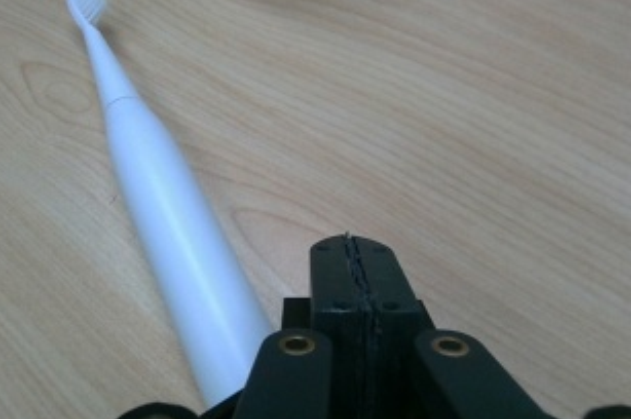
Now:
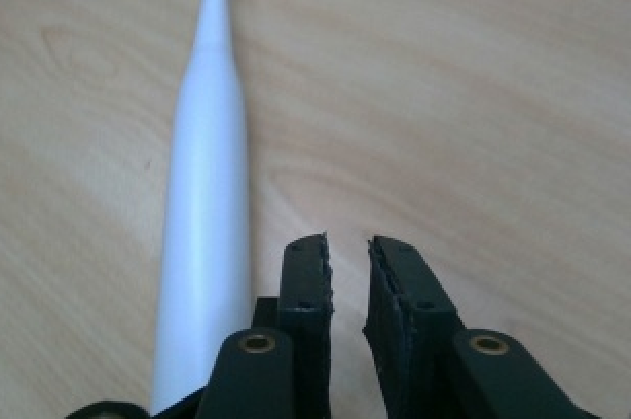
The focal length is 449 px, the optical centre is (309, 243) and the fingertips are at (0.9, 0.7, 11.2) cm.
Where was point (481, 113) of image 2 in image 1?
[437, 161]
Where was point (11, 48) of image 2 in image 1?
out of view
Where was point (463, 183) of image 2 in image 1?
[416, 228]
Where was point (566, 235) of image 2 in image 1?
[511, 281]
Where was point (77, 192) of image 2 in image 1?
[41, 222]
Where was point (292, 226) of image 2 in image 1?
[251, 265]
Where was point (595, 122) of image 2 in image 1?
[543, 173]
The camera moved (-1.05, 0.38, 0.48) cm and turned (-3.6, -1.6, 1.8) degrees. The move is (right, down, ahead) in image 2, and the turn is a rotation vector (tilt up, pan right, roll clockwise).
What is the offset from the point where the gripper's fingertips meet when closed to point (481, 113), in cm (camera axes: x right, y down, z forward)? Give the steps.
Match in image 1: (437, 161)
Lens distortion: small
With the camera's turn undone = (437, 161) rotated by (3.6, 1.6, -1.8) degrees = (449, 126)
Parallax in x = 449 - 481 = -32 px
Pixels from centre = 449 - 309 = 140 px
Depth = (focal length * move right - pixels from centre * move ahead) / parallax = (449 * (-1.05) - 140 * 0.48) / (-32) = (-471.45 - 67.2) / (-32) = -538.65 / (-32) = 16.8 cm
Right of the camera = (x - centre x) * depth / focal length = (481 - 309) * 16.8 / 449 = 6.4 cm
Down from the camera = (y - centre y) * depth / focal length = (113 - 243) * 16.8 / 449 = -4.9 cm
From the fingertips = (right, down, depth) - fingertips = (6.4, -4.9, 16.8) - (0.9, 0.7, 11.2) = (5.5, -5.6, 5.6) cm
Is that point where the fingertips would close? no
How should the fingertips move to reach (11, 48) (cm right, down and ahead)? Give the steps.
Match in image 1: out of view, so can't triangulate
Depth ≈ 18.9 cm
Right of the camera ≈ -12.7 cm
Down from the camera ≈ -8.4 cm
From the fingertips = (right, down, depth) - fingertips = (-12.7, -8.4, 18.9) - (0.9, 0.7, 11.2) = (-13.6, -9.1, 7.7) cm
Is that point where the fingertips would close? no
